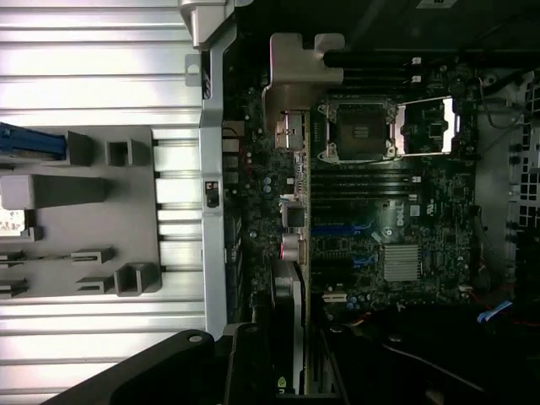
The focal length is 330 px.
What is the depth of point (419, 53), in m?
0.382
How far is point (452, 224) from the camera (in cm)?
40.2
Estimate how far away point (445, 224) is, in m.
0.402
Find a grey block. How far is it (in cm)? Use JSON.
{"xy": [25, 191], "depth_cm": 26.6}
